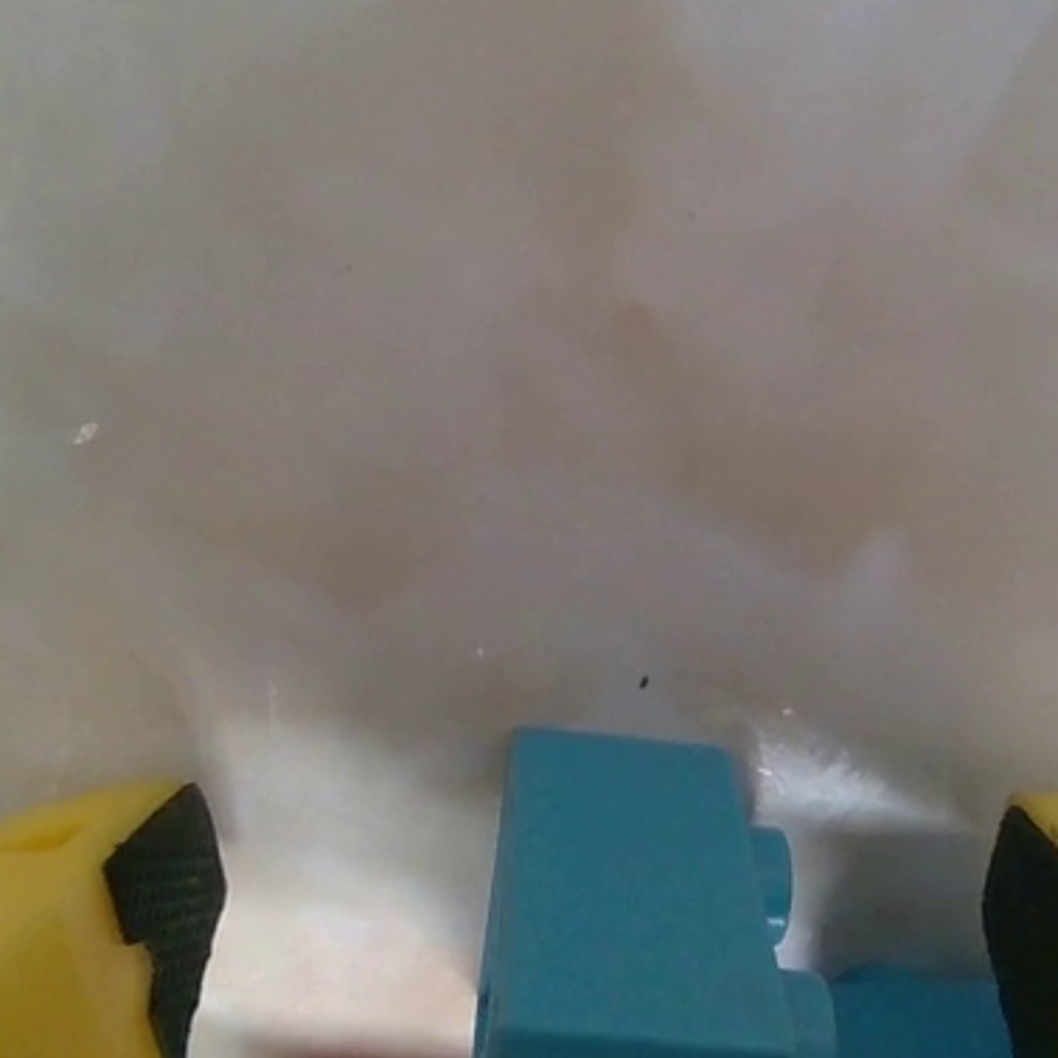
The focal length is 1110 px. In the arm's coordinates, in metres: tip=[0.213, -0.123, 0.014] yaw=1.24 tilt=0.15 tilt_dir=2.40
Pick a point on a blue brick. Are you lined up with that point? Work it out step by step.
Blue brick: at (624, 933)
Where the gripper would land: (596, 803)
Error right in the image ≈ 0.000 m
Error up in the image ≈ 0.006 m (measured parallel to the ground, though from here the point appears below the landing spot)
Image right, in the arm's axes = (cos(yaw), sin(yaw)) = (cos(1.24), sin(1.24)) = (0.325, 0.946)
Image up, in the arm's axes = (-sin(yaw), cos(yaw)) = (-0.946, 0.325)
Move = error right × image right + error up × image up = 0.000 × (0.325, 0.946) + 0.006 × (-0.946, 0.325) = (-0.006, 0.002) m
Target = tip + move = (0.213, -0.123) + (-0.006, 0.002) = (0.207, -0.121) m
Length of the move = √((-0.006)² + 0.002²) = 0.006 m
Lined up (within 0.02 m)? 0.006 < 0.02, so yes
